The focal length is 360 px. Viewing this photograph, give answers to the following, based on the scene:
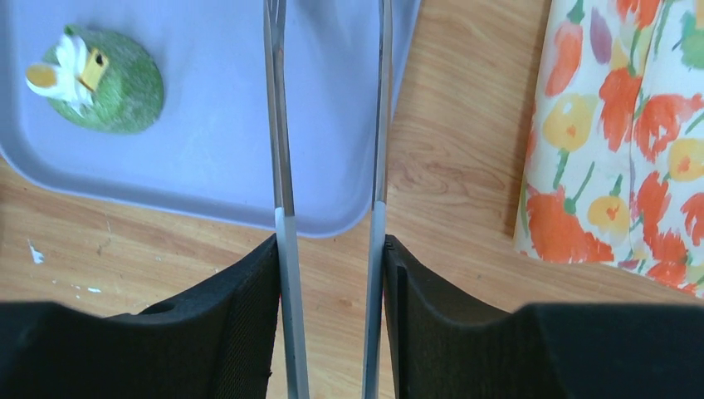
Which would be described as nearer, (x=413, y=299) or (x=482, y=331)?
(x=482, y=331)

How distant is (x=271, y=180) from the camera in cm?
22.4

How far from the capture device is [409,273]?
100 millimetres

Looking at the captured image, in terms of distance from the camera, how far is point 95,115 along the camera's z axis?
0.182 m

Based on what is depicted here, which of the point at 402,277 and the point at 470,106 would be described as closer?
the point at 402,277

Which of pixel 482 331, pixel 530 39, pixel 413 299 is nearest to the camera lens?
pixel 482 331

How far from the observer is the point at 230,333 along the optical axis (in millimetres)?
81

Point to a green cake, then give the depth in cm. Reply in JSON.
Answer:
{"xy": [104, 78], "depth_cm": 17.5}

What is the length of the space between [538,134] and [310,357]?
219 mm

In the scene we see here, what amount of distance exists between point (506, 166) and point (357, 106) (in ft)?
0.337

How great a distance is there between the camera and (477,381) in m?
0.051

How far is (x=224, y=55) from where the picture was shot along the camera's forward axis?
0.661 ft

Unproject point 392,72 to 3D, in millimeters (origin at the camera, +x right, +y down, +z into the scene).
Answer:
(25, -71, 204)

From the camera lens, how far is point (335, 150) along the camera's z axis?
22.0 cm

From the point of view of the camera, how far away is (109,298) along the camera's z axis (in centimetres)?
25.0

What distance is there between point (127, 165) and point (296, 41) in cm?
12.9

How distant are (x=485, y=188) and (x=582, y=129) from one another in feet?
0.206

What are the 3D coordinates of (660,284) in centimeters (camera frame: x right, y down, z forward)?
(22.8, 6.4, 25.8)

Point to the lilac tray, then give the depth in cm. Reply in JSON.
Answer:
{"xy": [216, 125], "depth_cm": 21.3}
